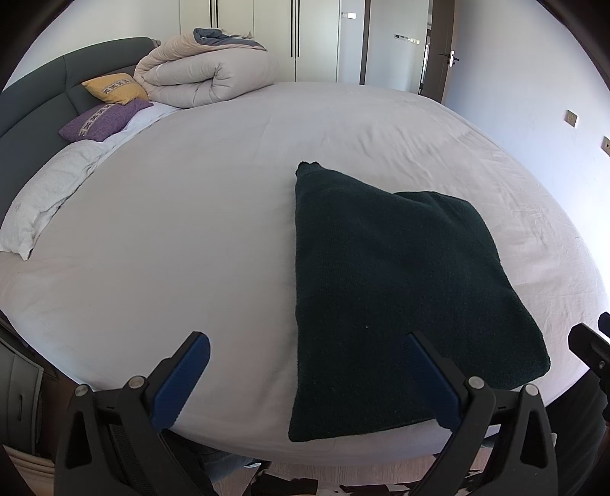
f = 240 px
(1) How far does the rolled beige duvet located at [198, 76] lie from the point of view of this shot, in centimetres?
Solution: 84.8
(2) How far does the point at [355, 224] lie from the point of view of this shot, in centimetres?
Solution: 25.9
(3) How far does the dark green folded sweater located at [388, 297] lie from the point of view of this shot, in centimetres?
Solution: 20.3
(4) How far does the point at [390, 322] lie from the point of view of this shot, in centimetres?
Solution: 18.9
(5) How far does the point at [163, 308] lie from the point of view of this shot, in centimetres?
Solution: 23.9
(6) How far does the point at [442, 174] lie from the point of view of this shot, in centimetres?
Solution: 41.5
